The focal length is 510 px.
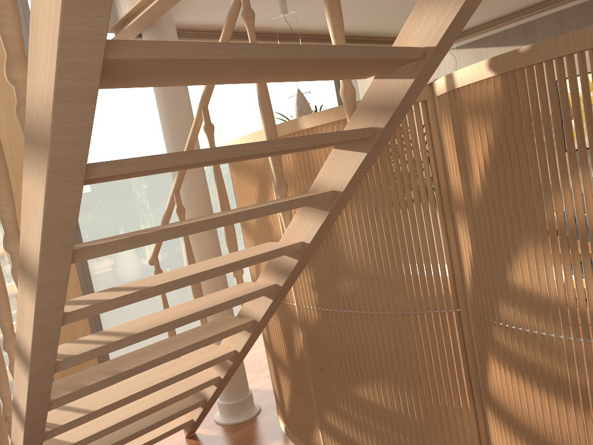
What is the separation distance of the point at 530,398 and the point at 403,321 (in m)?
0.49

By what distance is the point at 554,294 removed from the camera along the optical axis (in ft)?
4.60

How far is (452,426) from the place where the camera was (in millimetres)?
1863

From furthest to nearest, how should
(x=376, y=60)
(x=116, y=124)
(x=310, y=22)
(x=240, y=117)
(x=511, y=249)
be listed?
(x=240, y=117)
(x=116, y=124)
(x=310, y=22)
(x=511, y=249)
(x=376, y=60)

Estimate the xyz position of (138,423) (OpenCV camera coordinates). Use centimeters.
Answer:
(-80, 102, 261)

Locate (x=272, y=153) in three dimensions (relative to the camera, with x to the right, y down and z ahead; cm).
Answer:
(-6, -18, 138)

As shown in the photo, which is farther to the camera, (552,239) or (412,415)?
(412,415)

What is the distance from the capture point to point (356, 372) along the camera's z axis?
2.06m

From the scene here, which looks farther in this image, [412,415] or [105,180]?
[412,415]

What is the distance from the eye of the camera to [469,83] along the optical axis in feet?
4.84

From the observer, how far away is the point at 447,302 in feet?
5.90

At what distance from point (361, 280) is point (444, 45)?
94 cm

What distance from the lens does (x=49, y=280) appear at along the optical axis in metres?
1.15

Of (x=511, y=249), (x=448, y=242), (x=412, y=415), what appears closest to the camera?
(x=511, y=249)

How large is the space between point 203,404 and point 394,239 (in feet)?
5.08

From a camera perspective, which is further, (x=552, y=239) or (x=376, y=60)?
(x=552, y=239)

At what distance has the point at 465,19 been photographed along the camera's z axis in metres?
1.30

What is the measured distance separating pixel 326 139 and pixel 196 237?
184 centimetres

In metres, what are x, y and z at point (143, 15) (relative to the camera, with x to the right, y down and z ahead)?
(-0.81, -1.10, 2.73)

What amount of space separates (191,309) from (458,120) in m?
1.13

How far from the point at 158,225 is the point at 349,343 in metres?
3.15

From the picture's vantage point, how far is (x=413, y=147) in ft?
5.77

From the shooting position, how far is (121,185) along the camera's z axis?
4583 mm
